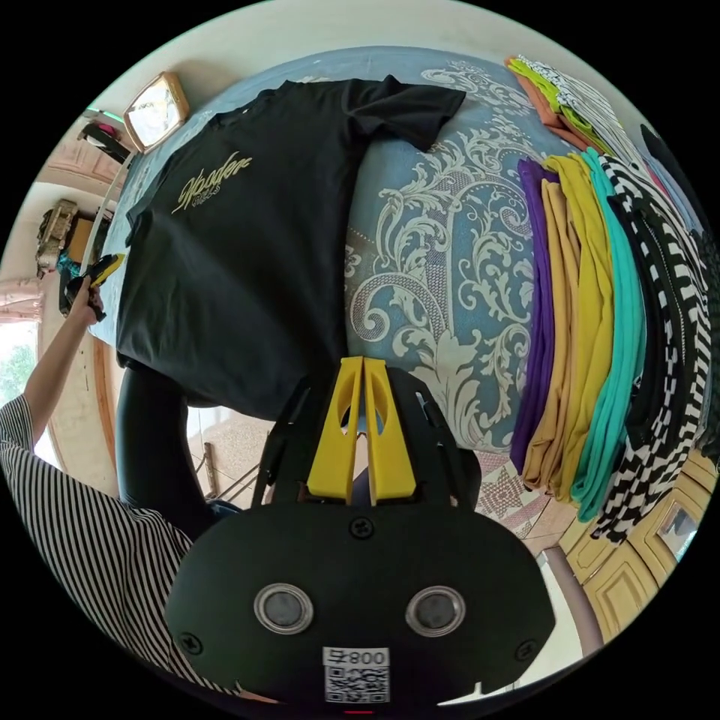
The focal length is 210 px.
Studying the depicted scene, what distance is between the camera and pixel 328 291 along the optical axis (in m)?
0.276

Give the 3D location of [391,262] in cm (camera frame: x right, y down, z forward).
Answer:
(3.9, -14.4, 27.0)

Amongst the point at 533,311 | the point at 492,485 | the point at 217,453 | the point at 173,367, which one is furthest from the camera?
the point at 217,453

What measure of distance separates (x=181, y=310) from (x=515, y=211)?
64.9 centimetres

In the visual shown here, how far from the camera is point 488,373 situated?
250 mm

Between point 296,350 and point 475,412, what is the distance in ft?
0.852

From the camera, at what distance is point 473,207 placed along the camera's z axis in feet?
0.785

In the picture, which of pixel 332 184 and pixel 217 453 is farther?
pixel 217 453

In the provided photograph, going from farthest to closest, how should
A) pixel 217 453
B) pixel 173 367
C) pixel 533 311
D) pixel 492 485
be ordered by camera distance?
pixel 217 453 → pixel 492 485 → pixel 173 367 → pixel 533 311

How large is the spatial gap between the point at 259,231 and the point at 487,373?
42.6cm

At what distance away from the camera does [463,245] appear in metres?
0.248

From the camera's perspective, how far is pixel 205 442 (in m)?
1.381

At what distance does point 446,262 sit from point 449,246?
0.026 m

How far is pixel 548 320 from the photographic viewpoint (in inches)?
8.21

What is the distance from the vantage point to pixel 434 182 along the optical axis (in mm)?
246

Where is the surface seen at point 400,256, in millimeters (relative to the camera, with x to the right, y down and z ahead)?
(53, -152, 267)

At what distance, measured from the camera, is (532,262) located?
9.02 inches

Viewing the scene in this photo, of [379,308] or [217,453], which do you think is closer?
[379,308]

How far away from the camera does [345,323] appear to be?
0.283 metres

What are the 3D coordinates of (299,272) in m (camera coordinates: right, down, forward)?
(-0.093, -0.137, 0.284)

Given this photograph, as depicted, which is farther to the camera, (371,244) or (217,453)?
(217,453)

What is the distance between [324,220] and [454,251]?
0.650 ft

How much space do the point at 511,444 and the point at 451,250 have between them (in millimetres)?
293
